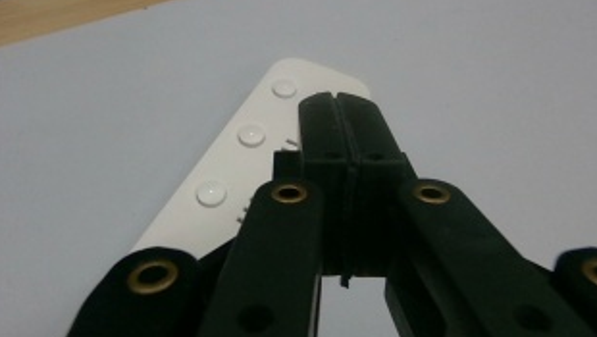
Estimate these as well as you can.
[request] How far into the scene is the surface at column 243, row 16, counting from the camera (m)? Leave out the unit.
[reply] 0.347
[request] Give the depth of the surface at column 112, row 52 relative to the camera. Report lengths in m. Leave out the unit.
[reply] 0.309
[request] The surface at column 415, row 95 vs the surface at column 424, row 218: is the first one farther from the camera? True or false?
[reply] true
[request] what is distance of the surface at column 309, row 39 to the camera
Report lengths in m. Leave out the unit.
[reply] 0.337
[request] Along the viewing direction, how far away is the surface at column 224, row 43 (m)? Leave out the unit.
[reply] 0.324
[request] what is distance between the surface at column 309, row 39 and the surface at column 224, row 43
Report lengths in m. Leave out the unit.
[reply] 0.068
